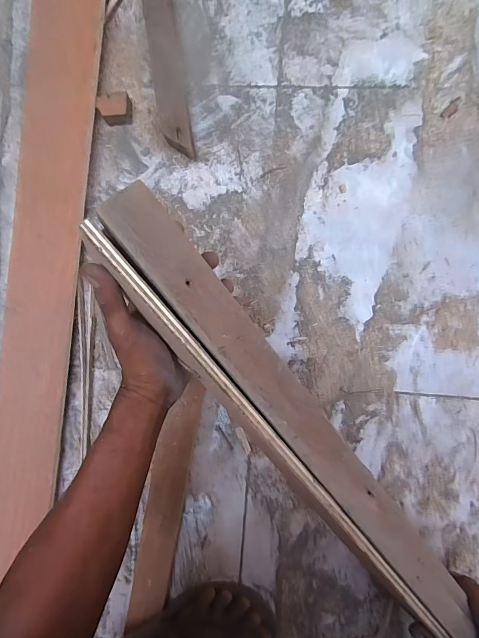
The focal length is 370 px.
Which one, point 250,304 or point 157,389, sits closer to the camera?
point 157,389

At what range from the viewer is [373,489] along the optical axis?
29.2 centimetres

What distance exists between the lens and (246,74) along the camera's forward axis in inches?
21.97

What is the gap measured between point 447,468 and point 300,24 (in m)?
0.62

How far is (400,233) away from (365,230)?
4.5cm

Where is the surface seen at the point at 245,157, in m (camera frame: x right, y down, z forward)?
(0.009, -0.214, 0.546)

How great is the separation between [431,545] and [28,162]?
0.74 metres

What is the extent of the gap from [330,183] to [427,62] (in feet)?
0.62

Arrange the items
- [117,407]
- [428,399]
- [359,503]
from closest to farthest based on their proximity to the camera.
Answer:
[359,503]
[117,407]
[428,399]

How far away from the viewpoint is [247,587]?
465 mm

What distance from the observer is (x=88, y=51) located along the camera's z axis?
0.55 metres

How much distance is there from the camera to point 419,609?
0.30 meters

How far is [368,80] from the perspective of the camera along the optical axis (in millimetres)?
539

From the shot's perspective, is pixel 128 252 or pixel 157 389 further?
pixel 157 389

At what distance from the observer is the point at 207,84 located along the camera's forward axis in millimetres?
560

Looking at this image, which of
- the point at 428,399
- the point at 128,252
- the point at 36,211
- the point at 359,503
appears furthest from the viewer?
the point at 36,211

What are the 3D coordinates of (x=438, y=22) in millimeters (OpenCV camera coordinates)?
(255, -371, 536)

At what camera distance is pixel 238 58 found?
0.56m

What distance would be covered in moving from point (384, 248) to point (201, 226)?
24.9 cm

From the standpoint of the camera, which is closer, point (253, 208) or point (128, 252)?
point (128, 252)

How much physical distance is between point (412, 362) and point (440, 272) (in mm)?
122

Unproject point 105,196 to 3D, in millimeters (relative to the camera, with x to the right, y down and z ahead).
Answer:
(-191, -169, 564)

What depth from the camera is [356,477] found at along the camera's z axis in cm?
28.5
